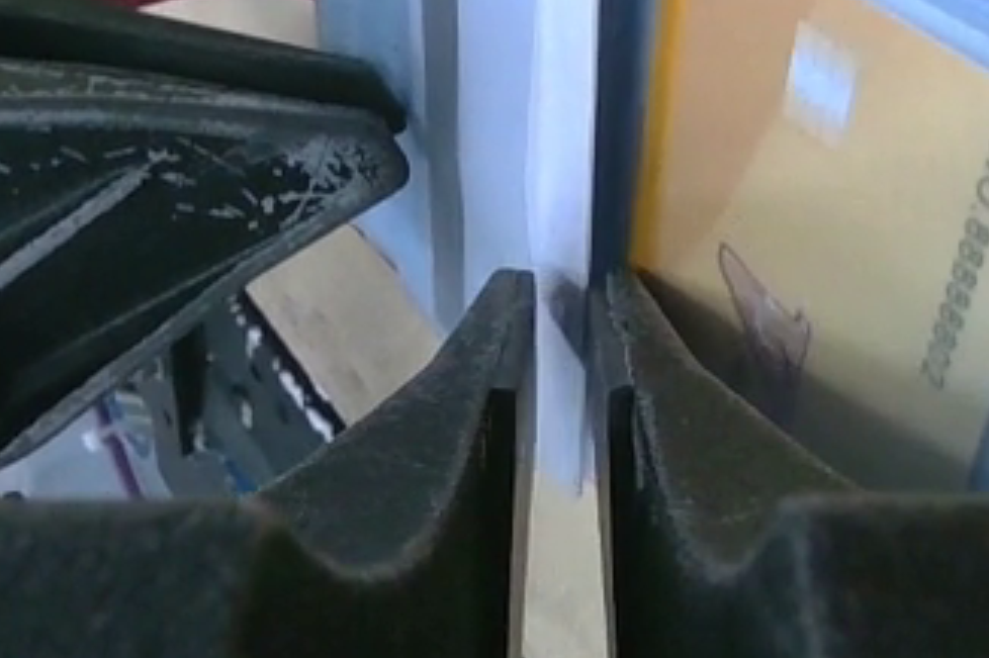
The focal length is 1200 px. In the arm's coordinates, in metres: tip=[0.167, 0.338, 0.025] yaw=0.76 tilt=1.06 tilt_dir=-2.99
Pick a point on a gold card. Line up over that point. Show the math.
Gold card: at (850, 189)
Spot straight below the gripper: (571, 291)
Error right in the picture ~ 0.041 m
Error up in the picture ~ 0.027 m
Picture right, in the arm's axes = (cos(yaw), sin(yaw)) = (cos(0.76), sin(0.76)) = (0.725, 0.689)
Picture up, in the arm's axes = (-sin(yaw), cos(yaw)) = (-0.689, 0.725)
Move = error right * picture right + error up * picture up = 0.041 * (0.725, 0.689) + 0.027 * (-0.689, 0.725) = (0.011, 0.048) m
Target = tip + move = (0.167, 0.338) + (0.011, 0.048) = (0.178, 0.386) m
Length of the move = sqrt(0.011**2 + 0.048**2) = 0.049 m
Already lined up (within 0.02 m)? 0.049 >= 0.02, so no
